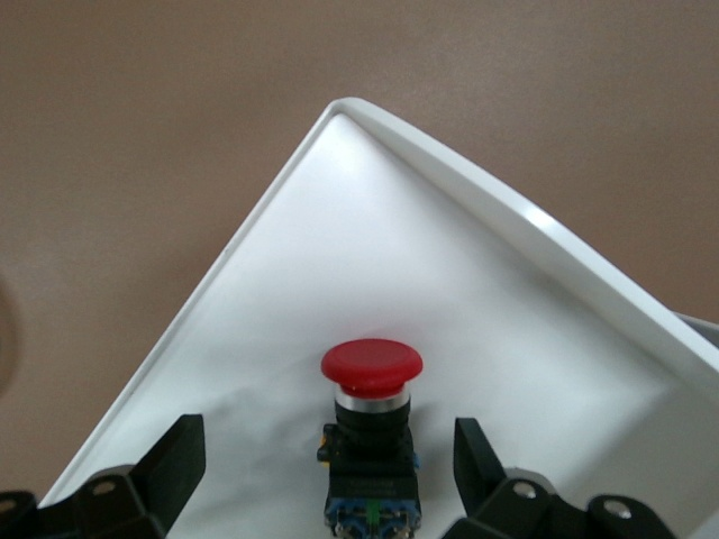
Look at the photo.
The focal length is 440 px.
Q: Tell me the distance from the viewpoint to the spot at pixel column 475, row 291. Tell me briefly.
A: Around 18.2cm.
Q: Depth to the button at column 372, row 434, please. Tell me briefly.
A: 16.8cm from the camera.
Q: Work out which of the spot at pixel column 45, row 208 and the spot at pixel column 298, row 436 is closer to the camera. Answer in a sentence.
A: The spot at pixel column 298, row 436 is closer.
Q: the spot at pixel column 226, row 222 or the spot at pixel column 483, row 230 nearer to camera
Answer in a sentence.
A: The spot at pixel column 483, row 230 sits closer.
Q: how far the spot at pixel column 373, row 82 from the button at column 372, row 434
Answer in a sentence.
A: My estimate is 24.4cm.
